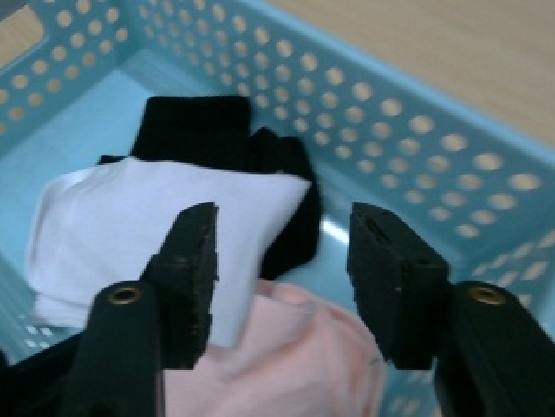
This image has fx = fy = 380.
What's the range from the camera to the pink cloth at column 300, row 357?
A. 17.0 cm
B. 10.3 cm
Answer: A. 17.0 cm
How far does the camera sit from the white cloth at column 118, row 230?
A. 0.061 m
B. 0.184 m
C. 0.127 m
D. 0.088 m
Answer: B. 0.184 m
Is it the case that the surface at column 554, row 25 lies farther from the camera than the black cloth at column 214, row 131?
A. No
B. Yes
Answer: B. Yes
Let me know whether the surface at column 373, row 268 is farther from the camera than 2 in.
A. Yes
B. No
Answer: A. Yes
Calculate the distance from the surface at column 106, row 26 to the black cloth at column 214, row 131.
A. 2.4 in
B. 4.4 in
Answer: B. 4.4 in
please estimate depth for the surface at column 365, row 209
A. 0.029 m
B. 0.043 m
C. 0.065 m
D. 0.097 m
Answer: D. 0.097 m
